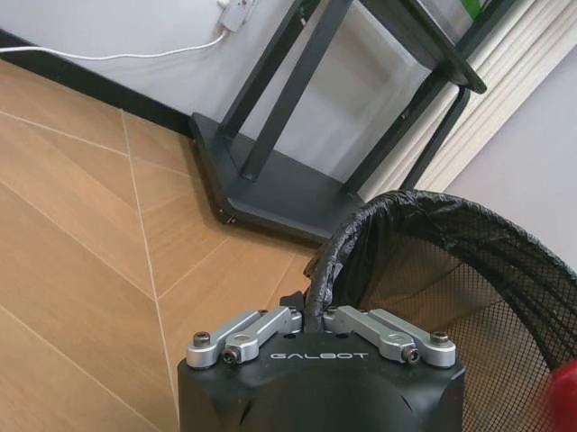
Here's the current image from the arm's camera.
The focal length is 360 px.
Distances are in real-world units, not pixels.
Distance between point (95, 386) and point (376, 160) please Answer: approx. 105.0 centimetres
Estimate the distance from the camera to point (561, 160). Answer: approx. 121.8 centimetres
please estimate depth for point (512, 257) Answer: approx. 25.0 centimetres
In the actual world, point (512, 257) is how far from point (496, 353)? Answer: approx. 7.0 centimetres
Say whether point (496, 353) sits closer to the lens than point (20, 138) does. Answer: yes
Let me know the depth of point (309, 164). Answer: approx. 128.9 centimetres
